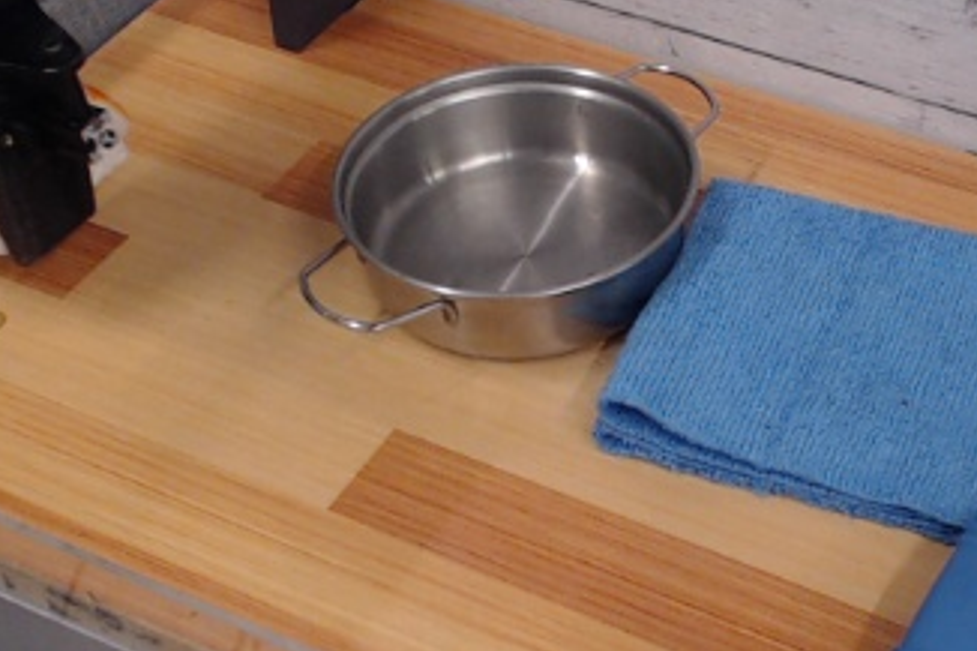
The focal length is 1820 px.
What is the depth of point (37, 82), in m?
0.444
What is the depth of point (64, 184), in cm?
47.4
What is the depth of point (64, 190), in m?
0.474
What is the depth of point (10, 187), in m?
0.448
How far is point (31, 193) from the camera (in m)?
0.454
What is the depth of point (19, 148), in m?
0.445
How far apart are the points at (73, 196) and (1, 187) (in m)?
0.029
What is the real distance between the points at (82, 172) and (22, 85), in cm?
3.7
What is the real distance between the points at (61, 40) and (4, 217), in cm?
5.6
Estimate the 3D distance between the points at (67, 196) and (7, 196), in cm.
2.5
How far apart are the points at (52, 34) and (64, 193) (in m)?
0.056
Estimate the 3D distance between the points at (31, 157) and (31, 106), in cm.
1.3
